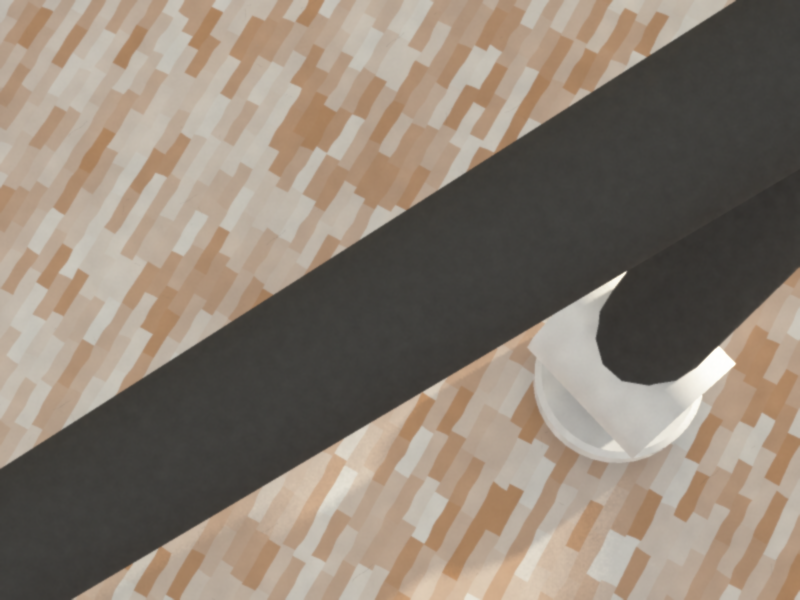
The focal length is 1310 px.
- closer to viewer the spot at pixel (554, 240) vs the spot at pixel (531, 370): the spot at pixel (554, 240)
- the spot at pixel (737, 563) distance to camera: 81.4 cm
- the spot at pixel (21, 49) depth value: 92.0 cm
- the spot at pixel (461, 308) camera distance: 45.3 cm
